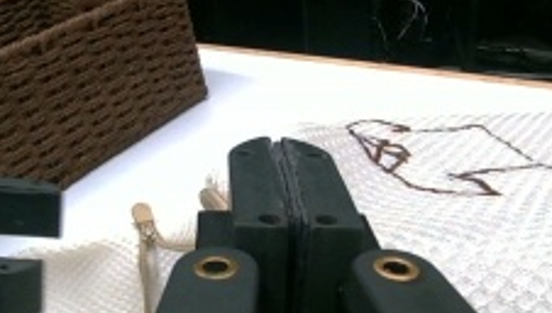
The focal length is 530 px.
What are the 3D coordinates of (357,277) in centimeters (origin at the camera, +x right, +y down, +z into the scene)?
(1.1, 1.6, 7.1)

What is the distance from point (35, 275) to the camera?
6.36 inches

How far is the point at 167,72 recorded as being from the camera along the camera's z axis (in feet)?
1.62

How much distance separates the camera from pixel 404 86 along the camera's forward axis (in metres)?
0.50

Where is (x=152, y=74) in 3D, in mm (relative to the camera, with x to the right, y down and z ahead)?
(-114, -75, 480)

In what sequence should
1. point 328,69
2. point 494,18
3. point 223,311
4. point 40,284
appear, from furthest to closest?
point 494,18
point 328,69
point 40,284
point 223,311

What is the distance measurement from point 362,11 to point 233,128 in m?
1.17

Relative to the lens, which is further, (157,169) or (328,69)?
(328,69)

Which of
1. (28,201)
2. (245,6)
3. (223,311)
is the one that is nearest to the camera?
(223,311)

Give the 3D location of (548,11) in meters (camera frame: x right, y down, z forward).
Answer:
(0.919, -0.494, 1.893)

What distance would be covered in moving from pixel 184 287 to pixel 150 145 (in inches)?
16.39

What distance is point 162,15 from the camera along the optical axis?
47.6 centimetres

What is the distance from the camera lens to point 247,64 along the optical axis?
0.60 m

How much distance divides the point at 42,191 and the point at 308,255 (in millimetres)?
158

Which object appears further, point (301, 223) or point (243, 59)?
point (243, 59)

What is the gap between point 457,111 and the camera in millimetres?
441

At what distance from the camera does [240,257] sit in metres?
0.07

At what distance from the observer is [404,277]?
0.07 metres

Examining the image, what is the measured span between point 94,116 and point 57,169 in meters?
0.06

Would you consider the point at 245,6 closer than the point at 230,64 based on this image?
No

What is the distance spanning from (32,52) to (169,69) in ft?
0.45

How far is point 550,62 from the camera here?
190.4 centimetres

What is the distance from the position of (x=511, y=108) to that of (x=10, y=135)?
38.8cm
